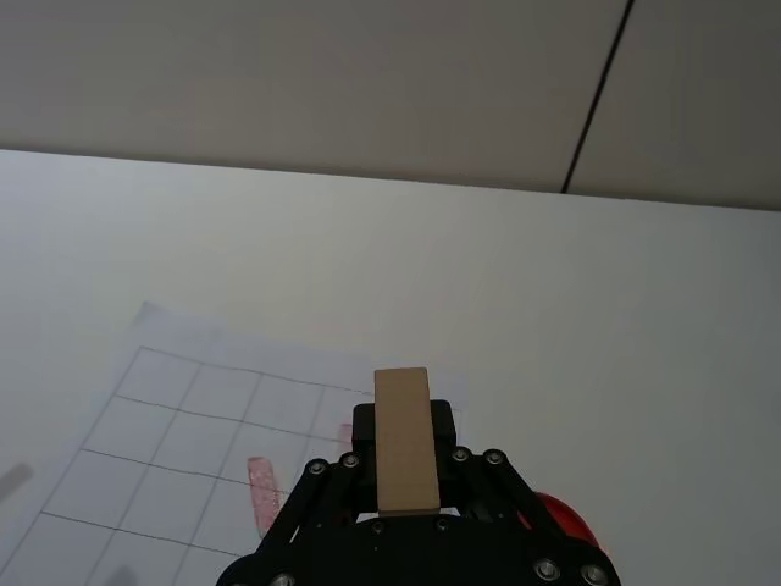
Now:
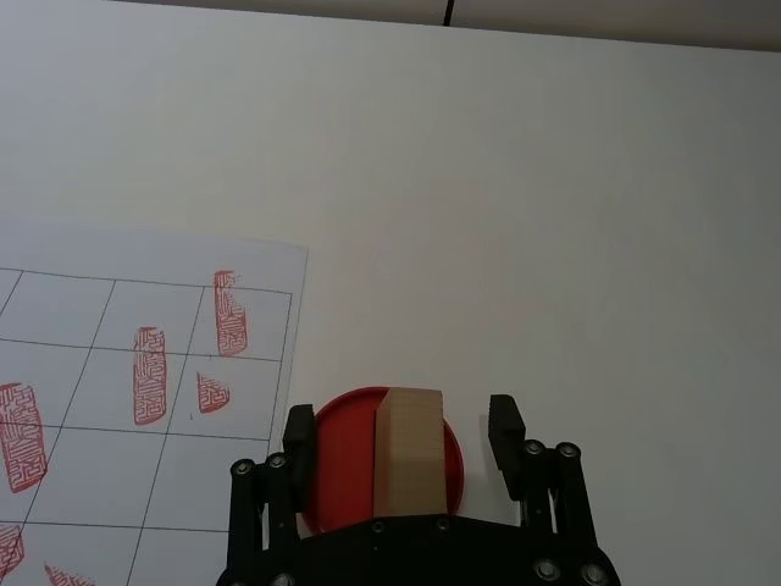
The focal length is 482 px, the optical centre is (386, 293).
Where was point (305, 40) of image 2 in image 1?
[454, 204]
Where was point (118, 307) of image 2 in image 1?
[320, 406]
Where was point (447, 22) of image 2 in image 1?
[565, 189]
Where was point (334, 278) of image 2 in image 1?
[482, 398]
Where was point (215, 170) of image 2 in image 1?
[389, 304]
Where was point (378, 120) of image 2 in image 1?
[514, 269]
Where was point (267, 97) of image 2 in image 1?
[427, 248]
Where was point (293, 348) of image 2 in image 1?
hidden
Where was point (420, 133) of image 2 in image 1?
[548, 282]
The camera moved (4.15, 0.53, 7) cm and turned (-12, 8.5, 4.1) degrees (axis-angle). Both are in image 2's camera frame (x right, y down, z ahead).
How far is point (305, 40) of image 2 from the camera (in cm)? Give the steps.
Same point in image 1: (454, 204)
Lens distortion: small
With the camera's turn undone = (454, 204) rotated by (12, -8.5, -4.1) degrees = (373, 93)
Disparity in x = 373 − 305 = 68 px
Pixels from centre = 373 − 386 = -13 px
Depth = (focal length × move right − pixels from centre × move ahead) ÷ disparity = (482 × 4.15 − (-13) × 7) ÷ 68 = (2000.3 − (-91)) ÷ 68 = 2091.3 ÷ 68 = 30.8 cm
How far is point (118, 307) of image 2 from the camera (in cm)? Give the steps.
Same point in image 1: (320, 406)
Lens distortion: small
With the camera's turn undone = (320, 406) rotated by (12, -8.5, -4.1) degrees = (253, 312)
Disparity in x = 253 − 118 = 135 px
Pixels from centre = 253 − 386 = -133 px
Depth = (focal length × move right − pixels from centre × move ahead) ÷ disparity = (482 × 4.15 − (-133) × 7) ÷ 135 = (2000.3 − (-931)) ÷ 135 = 2931.3 ÷ 135 = 21.7 cm
